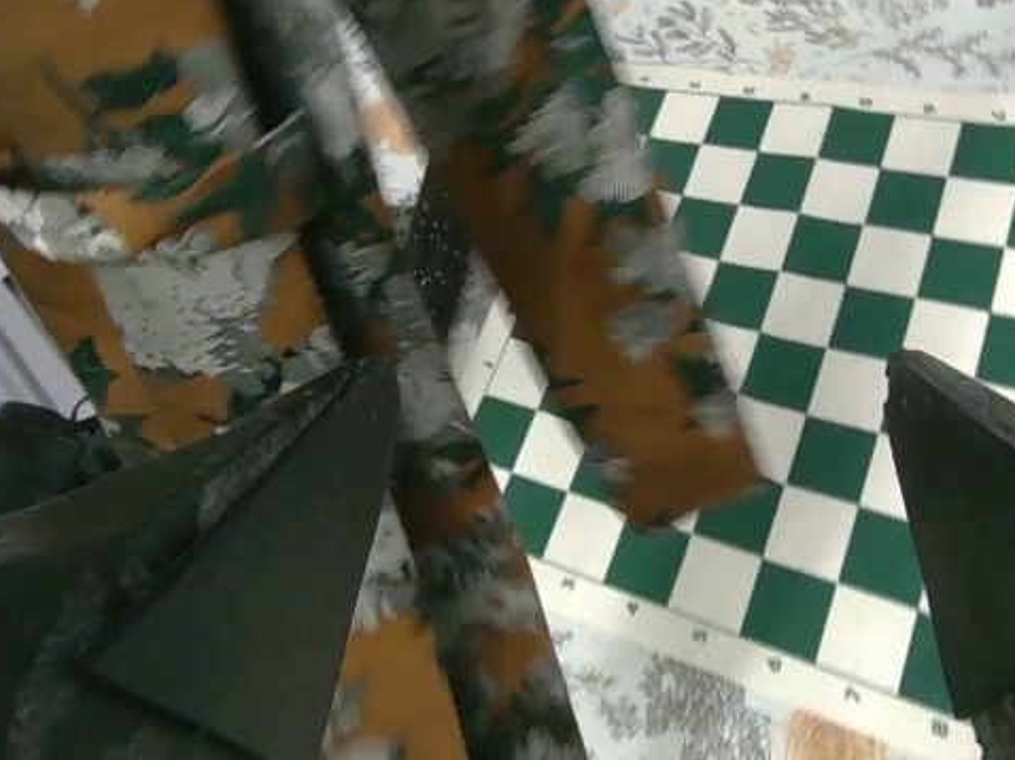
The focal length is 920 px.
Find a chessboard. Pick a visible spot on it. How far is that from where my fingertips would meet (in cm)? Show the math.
Where the fingertips would meet: at (638, 374), depth ≈ 14.9 cm
Chessboard: at (901, 217), depth ≈ 49.8 cm
Forward = object depth - fingertip depth = 49.8 - 14.9 = 34.9 cm
Right of the fingertips ≈ 14.1 cm
Down from the fingertips ≈ -4.2 cm
Distance = √(forward² + right² + down²) = √(34.9² + 14.1² + (-4.2)²) = 37.9 cm
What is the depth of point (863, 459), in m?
0.446
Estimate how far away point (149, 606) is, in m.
0.077
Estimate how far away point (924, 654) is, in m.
0.398
